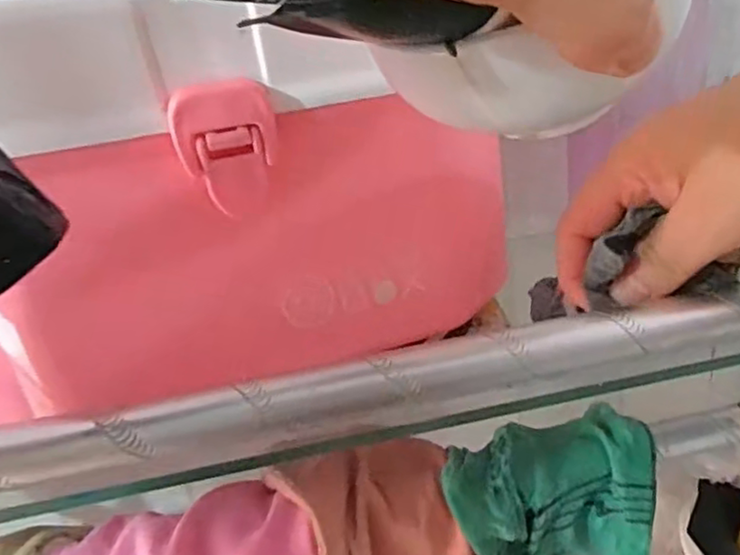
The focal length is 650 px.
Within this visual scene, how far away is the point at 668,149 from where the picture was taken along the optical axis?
0.202m

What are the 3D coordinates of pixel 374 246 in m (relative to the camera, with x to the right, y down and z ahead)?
(0.003, -0.012, 0.247)

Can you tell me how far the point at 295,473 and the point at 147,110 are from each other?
0.540ft

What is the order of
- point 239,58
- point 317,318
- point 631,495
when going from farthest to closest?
point 631,495, point 317,318, point 239,58

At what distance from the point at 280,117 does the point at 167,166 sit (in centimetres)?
3.8

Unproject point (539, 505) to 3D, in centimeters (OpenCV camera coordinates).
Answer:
(7.9, 10.3, 29.2)

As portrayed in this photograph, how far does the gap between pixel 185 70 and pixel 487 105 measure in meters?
0.108

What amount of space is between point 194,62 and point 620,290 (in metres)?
0.163

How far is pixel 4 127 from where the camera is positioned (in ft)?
0.690

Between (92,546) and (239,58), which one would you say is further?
(92,546)

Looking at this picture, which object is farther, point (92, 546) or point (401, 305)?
point (92, 546)

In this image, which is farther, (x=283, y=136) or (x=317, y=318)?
(x=317, y=318)

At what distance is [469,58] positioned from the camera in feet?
0.454

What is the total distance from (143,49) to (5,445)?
0.123 metres

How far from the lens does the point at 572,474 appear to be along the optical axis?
29.5cm

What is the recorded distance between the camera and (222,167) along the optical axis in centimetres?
21.6

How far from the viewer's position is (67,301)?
0.732 ft

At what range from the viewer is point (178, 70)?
8.24 inches

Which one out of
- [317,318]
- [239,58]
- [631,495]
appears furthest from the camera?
[631,495]

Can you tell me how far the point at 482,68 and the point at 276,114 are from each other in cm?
9.2

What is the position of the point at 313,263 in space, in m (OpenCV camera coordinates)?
(-0.019, -0.006, 0.243)

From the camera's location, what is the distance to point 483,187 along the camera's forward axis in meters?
0.261

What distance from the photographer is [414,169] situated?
9.47 inches
